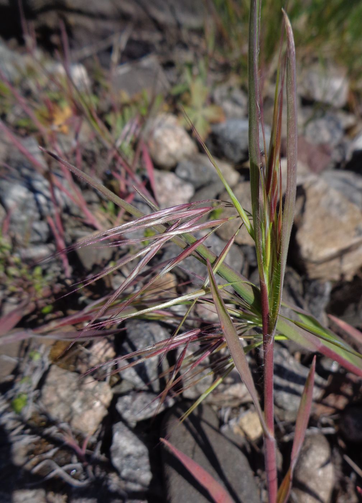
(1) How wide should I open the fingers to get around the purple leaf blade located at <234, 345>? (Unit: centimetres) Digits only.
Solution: 0.4
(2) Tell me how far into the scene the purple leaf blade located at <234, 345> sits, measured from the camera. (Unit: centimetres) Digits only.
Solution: 12.8
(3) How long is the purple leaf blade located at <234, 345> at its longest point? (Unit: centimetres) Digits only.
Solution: 5.7
